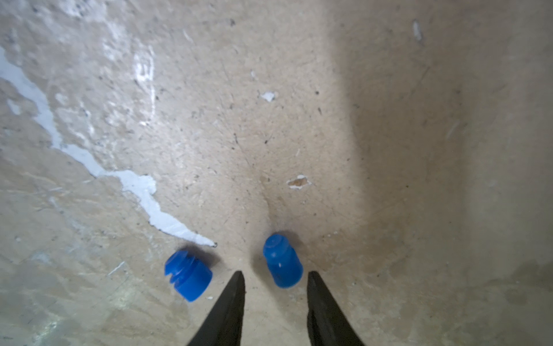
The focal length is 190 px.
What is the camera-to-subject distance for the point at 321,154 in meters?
0.09

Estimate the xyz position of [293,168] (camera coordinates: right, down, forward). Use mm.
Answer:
(8, -2, 88)

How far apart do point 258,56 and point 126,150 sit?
0.207ft

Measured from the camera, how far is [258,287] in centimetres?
11.4

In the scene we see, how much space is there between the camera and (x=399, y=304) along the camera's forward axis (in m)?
0.13

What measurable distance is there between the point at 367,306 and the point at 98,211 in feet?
0.54

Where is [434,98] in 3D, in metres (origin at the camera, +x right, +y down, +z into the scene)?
(0.067, -0.029, 0.082)

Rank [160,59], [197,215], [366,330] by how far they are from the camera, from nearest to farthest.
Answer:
[160,59] < [197,215] < [366,330]

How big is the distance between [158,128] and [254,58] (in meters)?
0.04

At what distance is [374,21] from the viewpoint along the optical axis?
0.229 ft

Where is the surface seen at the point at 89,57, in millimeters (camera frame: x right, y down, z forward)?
(-64, -36, 66)

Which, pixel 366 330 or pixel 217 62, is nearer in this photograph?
pixel 217 62

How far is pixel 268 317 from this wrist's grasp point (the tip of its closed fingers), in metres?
0.05

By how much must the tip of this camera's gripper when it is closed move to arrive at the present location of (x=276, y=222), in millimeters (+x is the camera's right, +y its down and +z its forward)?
(0, -27, 3)

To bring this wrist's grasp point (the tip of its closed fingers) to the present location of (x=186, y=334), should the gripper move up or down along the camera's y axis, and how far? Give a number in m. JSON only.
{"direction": "down", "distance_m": 0.047}

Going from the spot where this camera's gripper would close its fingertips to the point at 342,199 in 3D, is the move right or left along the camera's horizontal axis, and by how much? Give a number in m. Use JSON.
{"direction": "right", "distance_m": 0.033}

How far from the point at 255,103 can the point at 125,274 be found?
0.351 ft

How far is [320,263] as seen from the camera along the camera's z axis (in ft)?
0.37

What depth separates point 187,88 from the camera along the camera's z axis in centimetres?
7.2

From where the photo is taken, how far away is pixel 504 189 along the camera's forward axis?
0.341 ft

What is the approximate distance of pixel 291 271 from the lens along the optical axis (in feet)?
0.31

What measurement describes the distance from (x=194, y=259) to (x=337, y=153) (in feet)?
0.28

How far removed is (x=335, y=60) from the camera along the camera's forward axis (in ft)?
0.24

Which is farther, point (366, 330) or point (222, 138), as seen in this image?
point (366, 330)

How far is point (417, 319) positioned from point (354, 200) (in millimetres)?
117

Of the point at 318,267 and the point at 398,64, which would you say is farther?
the point at 318,267

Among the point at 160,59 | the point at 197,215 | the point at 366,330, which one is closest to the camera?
the point at 160,59
